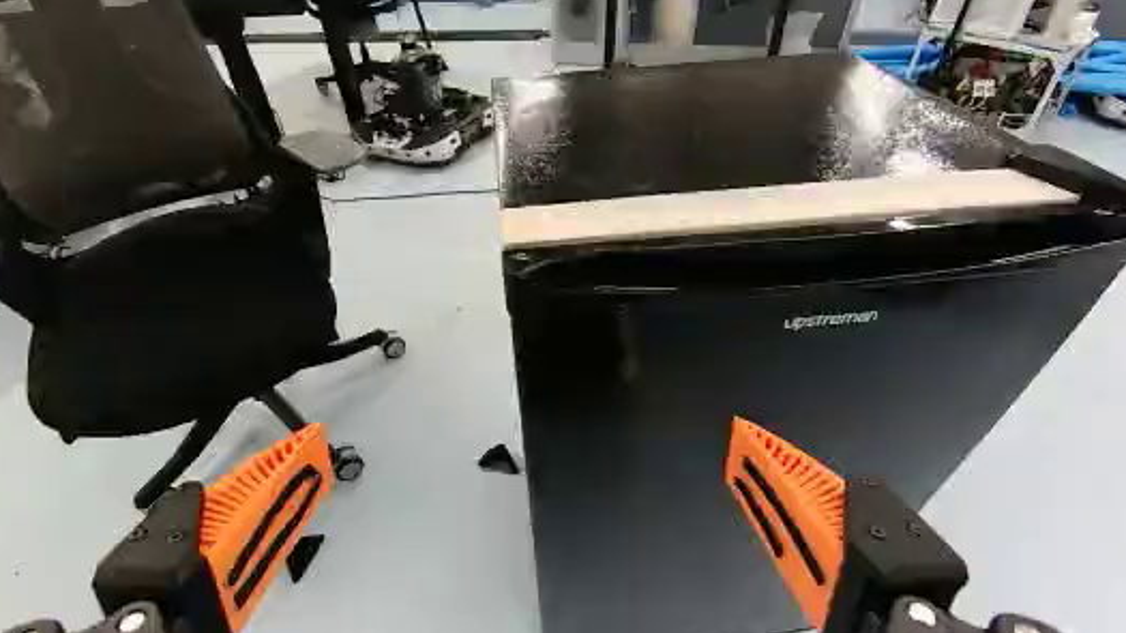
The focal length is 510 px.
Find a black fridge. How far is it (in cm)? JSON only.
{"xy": [792, 243], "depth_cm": 33.4}
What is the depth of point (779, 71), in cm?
57.6
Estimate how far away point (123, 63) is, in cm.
73.9
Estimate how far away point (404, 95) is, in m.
2.256
